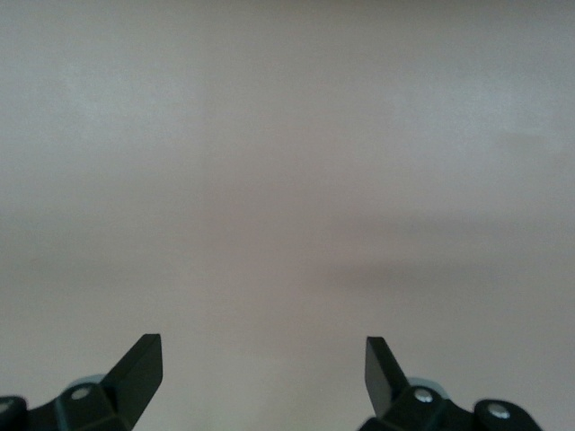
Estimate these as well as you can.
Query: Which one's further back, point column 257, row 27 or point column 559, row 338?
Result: point column 559, row 338
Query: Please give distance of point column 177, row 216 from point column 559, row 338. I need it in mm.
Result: ~710 mm
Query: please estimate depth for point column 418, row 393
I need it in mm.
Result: ~104 mm
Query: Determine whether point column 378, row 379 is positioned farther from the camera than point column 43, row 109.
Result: no
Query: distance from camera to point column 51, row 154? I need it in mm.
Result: ~527 mm
